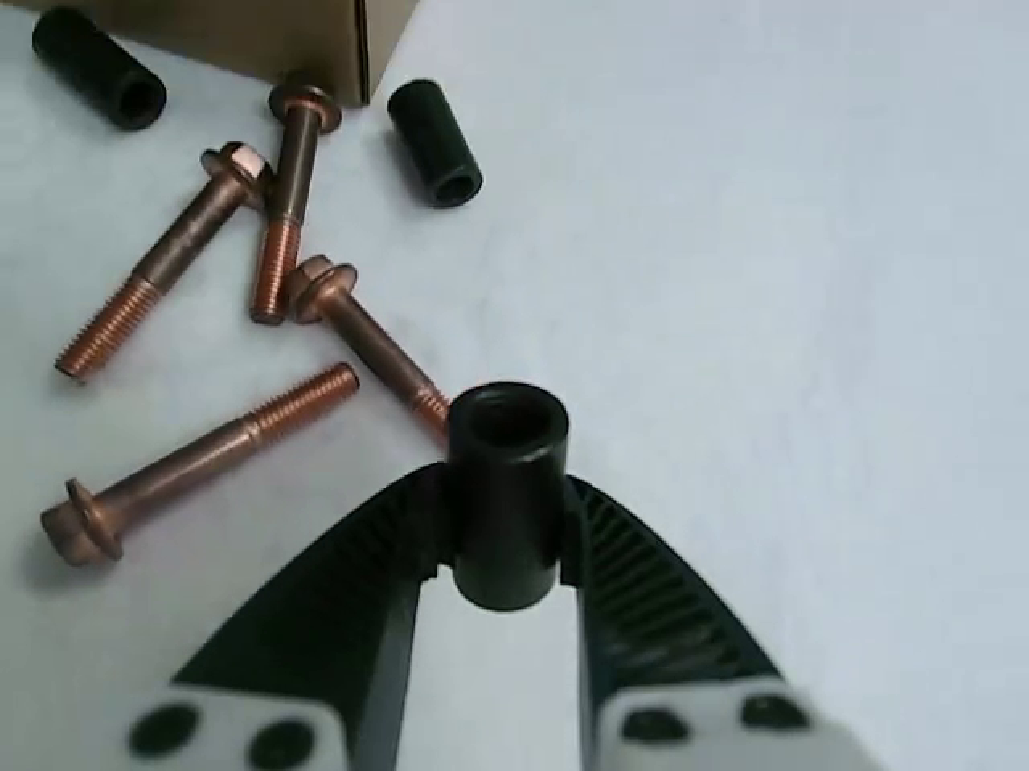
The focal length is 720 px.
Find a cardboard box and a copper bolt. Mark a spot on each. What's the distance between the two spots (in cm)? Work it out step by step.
Cardboard box: pixel (266, 39), depth ≈ 21.1 cm
Copper bolt: pixel (241, 175), depth ≈ 19.8 cm
Offset in the image plane ≈ 4.3 cm
Depth offset = 21.1 - 19.8 = 1.3 cm
Straight-line distance = sqrt(offset in the image plane^2 + depth offset^2) = sqrt(4.3^2 + 1.3^2) = 4.5 cm
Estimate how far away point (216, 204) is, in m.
0.20
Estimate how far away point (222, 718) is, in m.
0.07
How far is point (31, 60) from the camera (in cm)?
21.6
